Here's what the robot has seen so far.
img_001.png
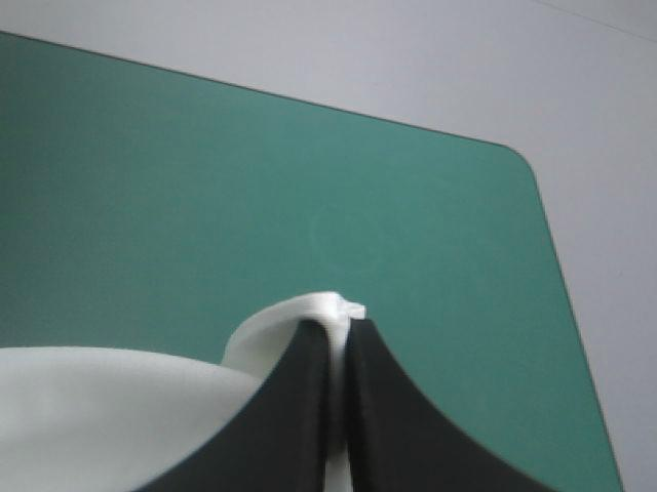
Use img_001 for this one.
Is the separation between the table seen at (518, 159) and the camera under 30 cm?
no
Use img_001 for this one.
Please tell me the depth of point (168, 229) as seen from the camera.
I'd say 35.9 cm.
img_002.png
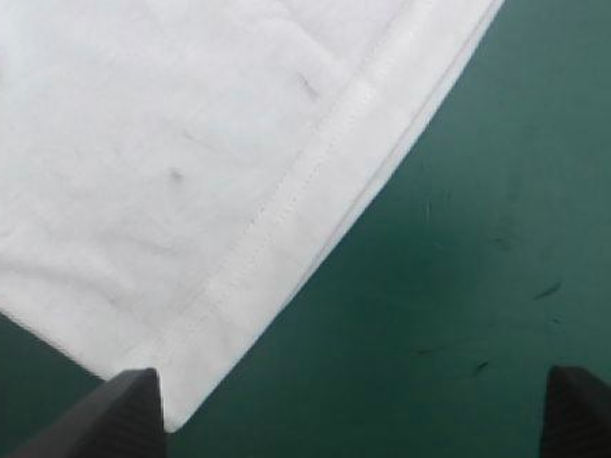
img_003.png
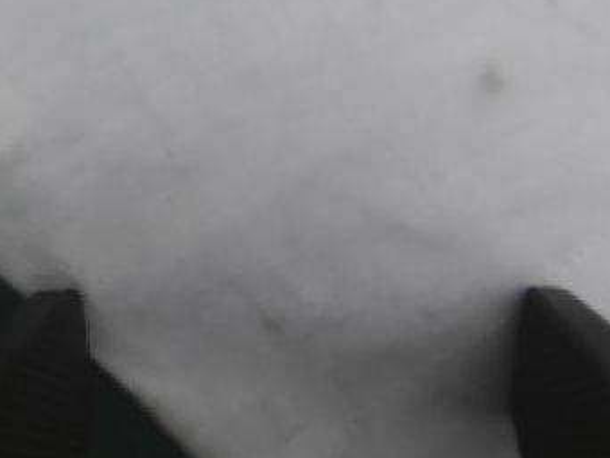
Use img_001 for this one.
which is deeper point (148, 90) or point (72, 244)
Point (148, 90) is further.
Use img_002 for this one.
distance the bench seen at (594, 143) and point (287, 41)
The distance is about 9.9 cm.
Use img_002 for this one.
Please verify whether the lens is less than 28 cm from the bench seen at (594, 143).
yes
